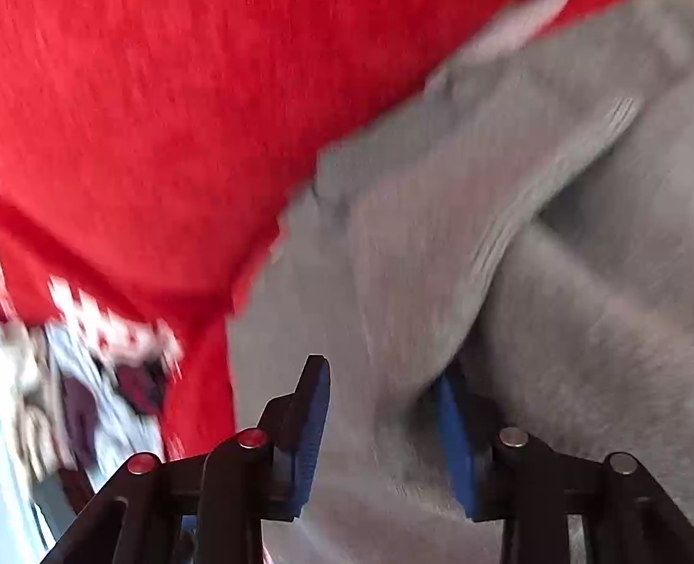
Can you tell how far the surface at (x=268, y=189) is from the camera (mm)?
Answer: I'd estimate 283 millimetres.
Can you tell how far the surface at (x=186, y=21) is from the camera (mm)?
Answer: I'd estimate 142 millimetres.
Can you tell how far the surface at (x=118, y=372) is from the camera (mm)?
Answer: I'd estimate 654 millimetres.
Can you tell how far the surface at (x=148, y=232) is from the camera (mm)?
Answer: I'd estimate 320 millimetres.
Can you tell how far the surface at (x=441, y=9) is from the camera (mm)?
Answer: I'd estimate 150 millimetres.
